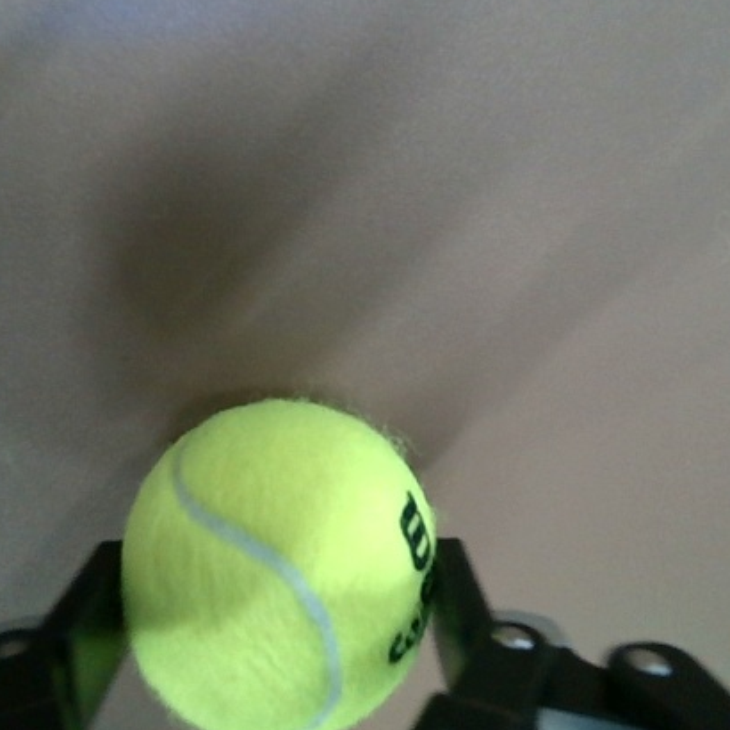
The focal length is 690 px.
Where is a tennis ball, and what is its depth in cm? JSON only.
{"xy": [276, 563], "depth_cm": 12.3}
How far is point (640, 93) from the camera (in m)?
0.160
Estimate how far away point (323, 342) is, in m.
0.166
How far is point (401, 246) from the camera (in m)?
0.161
